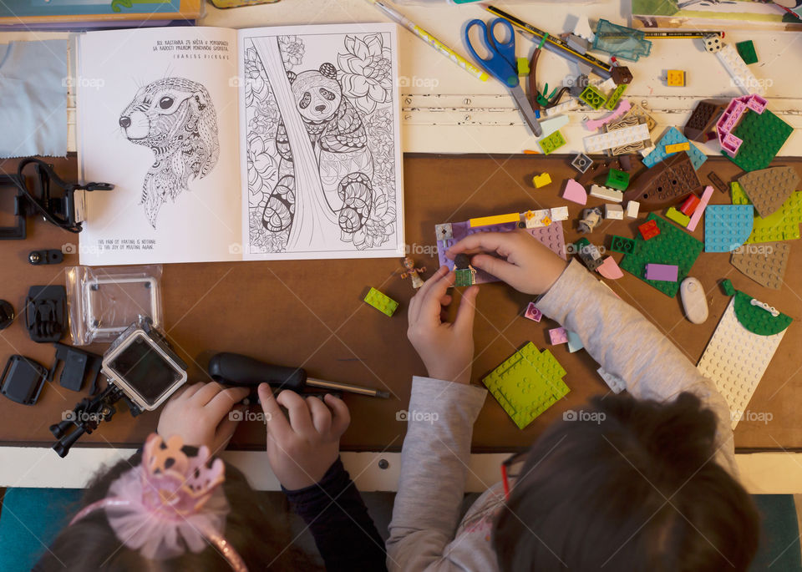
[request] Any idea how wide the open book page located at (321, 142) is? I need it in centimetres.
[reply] 14.9 centimetres
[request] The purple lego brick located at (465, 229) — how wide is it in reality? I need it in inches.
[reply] 2.1 inches
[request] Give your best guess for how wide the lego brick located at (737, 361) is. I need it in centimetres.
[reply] 6.5 centimetres
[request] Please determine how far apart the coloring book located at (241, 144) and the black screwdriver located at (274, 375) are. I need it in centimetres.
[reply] 22.2 centimetres
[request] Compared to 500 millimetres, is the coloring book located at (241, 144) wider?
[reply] no
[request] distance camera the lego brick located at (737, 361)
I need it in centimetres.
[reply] 58.2 centimetres
